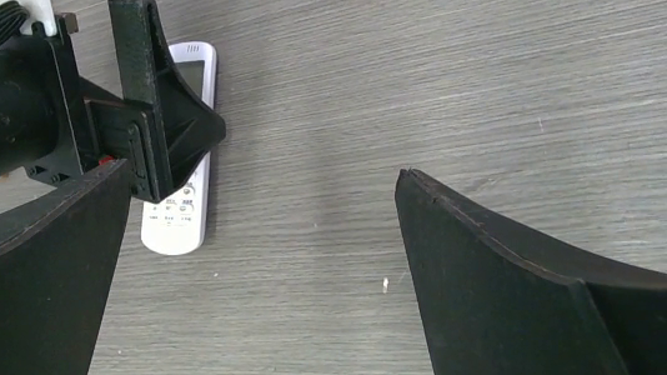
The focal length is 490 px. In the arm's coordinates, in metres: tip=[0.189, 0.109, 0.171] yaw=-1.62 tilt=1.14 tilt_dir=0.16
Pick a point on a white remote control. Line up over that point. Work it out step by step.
White remote control: at (172, 225)
Spot straight below the gripper: (373, 204)
Gap right in the picture: about -0.126 m
Gap up in the picture: about -0.013 m
Picture right, in the arm's axes = (cos(yaw), sin(yaw)) = (cos(-1.62), sin(-1.62)) = (-0.049, -0.999)
Picture up, in the arm's axes = (-sin(yaw), cos(yaw)) = (0.999, -0.049)
Move = gap right * picture right + gap up * picture up = -0.126 * (-0.049, -0.999) + (-0.013) * (0.999, -0.049) = (-0.007, 0.127) m
Target = tip + move = (0.189, 0.109) + (-0.007, 0.127) = (0.182, 0.236) m
Distance to move = sqrt((-0.007)^2 + 0.127^2) = 0.127 m
Lined up already (within 0.02 m)? 0.127 >= 0.02, so no
